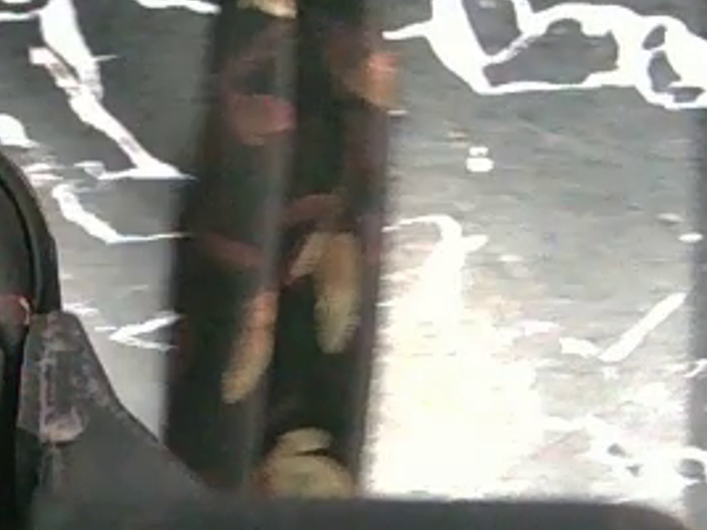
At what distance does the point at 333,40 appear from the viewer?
0.211 metres

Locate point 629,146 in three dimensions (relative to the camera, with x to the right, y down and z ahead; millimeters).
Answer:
(48, -22, 226)

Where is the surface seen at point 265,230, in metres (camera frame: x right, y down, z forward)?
(-0.016, -0.006, 0.205)

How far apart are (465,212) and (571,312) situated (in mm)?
26

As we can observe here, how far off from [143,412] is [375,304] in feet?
0.161

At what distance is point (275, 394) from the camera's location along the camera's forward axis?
7.91 inches

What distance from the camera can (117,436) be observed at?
0.098m

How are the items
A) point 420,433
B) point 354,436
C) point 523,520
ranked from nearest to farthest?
point 523,520 → point 354,436 → point 420,433

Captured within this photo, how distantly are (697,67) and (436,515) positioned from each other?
20.5 cm

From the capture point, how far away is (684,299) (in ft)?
0.741

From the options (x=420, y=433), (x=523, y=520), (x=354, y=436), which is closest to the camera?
(x=523, y=520)

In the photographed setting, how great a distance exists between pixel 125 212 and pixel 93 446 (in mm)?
127

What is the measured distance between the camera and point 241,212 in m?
0.210

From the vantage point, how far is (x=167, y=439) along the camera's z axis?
21.6 cm

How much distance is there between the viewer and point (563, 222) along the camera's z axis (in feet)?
0.737

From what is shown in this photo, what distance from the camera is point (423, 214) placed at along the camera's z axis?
0.729 feet

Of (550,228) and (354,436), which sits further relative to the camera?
(550,228)

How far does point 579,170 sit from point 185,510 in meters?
0.197

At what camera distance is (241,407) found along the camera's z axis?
20.5 centimetres

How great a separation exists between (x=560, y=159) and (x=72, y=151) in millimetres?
91

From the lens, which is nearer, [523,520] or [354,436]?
[523,520]

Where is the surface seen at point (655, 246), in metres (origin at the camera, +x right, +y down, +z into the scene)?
(0.053, -0.004, 0.226)
